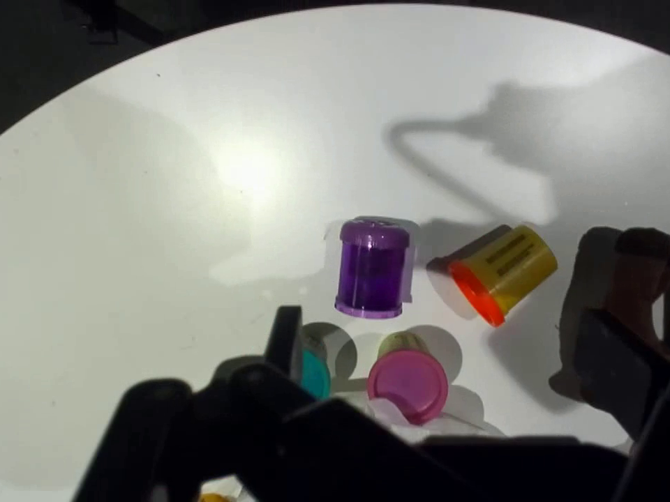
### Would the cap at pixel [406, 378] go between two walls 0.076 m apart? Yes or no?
yes

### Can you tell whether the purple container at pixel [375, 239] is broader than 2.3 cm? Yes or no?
yes

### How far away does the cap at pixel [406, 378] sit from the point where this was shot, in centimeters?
Close to 32.7 cm.

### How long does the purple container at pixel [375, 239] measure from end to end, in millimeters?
Around 63 mm, longest side.

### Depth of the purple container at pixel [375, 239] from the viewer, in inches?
12.7 in from the camera.

